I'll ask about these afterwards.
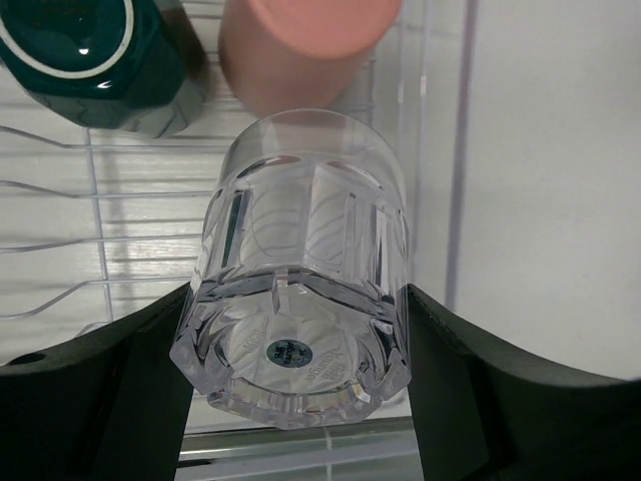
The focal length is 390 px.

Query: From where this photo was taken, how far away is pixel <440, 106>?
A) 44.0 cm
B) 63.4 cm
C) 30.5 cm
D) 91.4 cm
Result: C
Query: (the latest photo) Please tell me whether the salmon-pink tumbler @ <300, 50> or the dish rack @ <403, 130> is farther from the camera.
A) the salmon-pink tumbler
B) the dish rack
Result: B
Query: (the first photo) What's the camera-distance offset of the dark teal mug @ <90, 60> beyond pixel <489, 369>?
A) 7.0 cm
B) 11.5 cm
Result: A
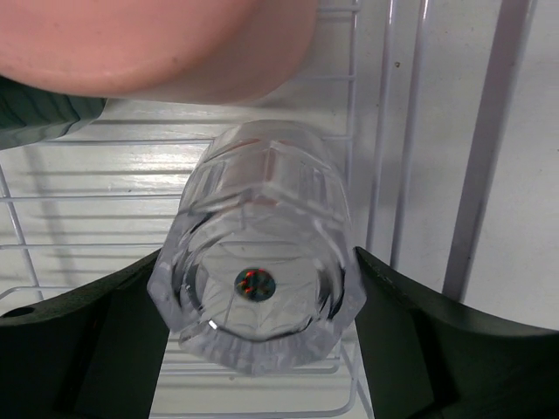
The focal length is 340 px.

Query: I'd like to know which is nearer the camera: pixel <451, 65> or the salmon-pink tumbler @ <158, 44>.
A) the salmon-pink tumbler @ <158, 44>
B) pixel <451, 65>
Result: A
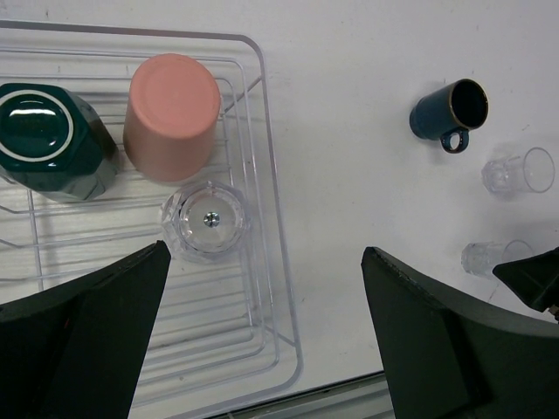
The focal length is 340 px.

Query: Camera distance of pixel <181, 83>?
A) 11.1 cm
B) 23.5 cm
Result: B
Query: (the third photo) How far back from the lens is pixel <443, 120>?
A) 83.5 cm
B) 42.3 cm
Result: B
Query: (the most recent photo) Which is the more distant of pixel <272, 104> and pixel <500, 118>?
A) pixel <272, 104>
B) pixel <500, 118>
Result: B
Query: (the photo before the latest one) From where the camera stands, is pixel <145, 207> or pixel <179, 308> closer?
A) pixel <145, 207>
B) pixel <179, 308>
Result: B
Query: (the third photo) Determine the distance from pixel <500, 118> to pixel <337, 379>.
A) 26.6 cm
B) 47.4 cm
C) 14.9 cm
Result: B
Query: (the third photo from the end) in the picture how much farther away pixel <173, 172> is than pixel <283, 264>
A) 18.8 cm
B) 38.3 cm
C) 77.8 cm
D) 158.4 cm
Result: A
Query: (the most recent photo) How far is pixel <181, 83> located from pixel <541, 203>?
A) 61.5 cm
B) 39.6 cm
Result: A
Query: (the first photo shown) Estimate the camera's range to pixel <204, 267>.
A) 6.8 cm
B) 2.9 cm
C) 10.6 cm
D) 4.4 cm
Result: C
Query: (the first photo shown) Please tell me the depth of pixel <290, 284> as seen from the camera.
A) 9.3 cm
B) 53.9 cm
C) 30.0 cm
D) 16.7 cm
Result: A
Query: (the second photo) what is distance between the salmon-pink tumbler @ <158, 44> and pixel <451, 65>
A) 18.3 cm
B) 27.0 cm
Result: A
